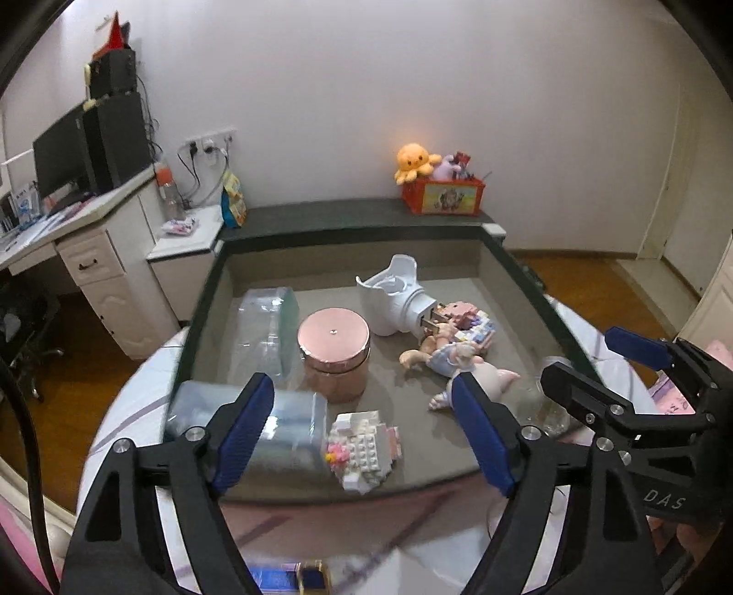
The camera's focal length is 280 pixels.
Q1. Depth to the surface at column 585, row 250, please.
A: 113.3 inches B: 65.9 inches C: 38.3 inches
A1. B

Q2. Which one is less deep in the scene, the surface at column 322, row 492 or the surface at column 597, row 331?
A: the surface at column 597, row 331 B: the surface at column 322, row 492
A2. B

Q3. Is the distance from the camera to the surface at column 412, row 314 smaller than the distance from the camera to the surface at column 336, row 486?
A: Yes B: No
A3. B

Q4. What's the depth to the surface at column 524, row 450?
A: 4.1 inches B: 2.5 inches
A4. B

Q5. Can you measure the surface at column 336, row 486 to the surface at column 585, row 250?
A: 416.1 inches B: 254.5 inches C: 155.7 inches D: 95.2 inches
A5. D

